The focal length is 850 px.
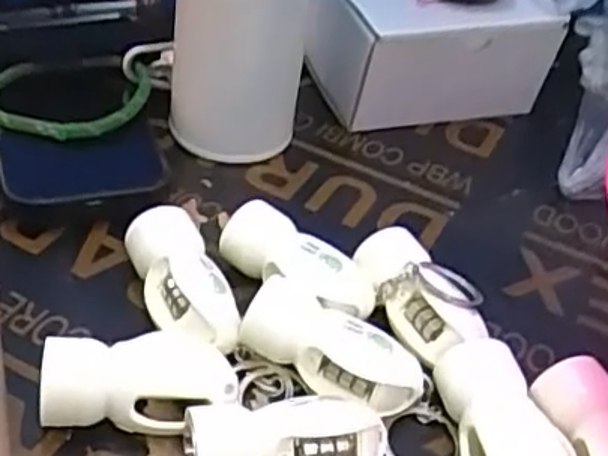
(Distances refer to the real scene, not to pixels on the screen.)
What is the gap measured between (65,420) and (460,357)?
0.463 ft

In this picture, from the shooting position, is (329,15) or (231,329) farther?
(329,15)

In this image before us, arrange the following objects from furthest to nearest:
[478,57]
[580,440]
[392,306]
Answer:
[478,57] > [392,306] > [580,440]

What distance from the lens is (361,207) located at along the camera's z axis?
0.415 meters

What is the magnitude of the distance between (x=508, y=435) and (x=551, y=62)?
261 millimetres

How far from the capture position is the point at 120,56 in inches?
17.19

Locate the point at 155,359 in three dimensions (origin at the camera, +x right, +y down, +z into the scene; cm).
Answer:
(-5.1, 4.5, 28.9)

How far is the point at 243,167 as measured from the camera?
0.428 meters

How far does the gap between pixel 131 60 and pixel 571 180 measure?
233 mm

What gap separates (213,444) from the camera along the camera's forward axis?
0.884 ft

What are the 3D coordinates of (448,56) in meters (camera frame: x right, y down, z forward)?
(0.075, -0.090, 0.447)

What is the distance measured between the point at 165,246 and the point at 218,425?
0.086 m

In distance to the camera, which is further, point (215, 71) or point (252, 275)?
point (215, 71)

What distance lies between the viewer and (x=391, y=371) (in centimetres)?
30.1

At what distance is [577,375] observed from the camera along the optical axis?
12.11 inches

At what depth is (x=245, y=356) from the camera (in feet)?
1.057

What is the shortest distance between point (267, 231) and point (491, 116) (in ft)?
0.686

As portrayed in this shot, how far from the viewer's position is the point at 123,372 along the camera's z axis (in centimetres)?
28.4

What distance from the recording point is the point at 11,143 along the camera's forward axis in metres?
0.395

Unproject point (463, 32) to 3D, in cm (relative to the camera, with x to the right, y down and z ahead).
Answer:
(8.1, -10.0, 43.7)

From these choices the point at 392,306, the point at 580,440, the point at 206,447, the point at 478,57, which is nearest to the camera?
the point at 206,447

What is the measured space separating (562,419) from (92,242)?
0.200 metres
